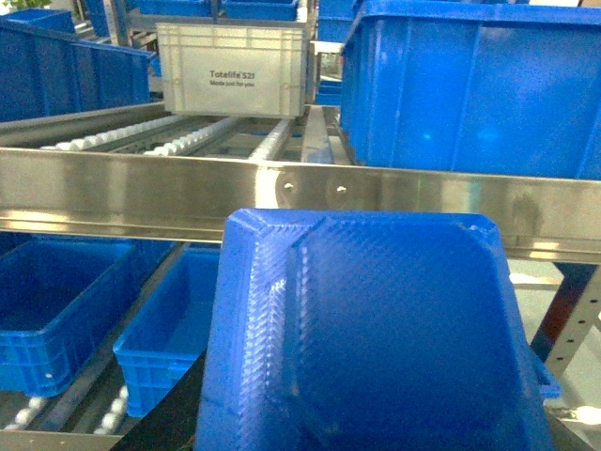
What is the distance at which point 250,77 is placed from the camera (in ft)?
3.254

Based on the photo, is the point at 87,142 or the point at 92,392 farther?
the point at 92,392

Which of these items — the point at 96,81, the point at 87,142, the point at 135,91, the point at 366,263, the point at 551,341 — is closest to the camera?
the point at 366,263

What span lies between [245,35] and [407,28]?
0.711m

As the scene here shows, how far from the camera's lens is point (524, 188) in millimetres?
398

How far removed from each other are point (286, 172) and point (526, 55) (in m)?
0.259

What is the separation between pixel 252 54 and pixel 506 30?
748 millimetres

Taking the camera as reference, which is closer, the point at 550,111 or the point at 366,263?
the point at 366,263

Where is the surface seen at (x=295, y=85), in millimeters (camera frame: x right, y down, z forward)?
(-34, -395, 995)

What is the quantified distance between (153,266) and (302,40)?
0.848 metres

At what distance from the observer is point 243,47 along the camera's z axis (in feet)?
3.159

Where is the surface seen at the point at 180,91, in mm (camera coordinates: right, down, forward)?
(-340, -383, 1009)

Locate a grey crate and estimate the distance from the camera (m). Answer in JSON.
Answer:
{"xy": [233, 70], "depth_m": 0.987}

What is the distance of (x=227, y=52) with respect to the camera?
0.968 metres

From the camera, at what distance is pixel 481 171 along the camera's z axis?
413 mm

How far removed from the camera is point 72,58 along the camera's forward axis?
0.804 meters

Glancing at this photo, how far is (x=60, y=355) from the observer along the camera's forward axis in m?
0.765

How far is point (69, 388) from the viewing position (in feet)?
2.539
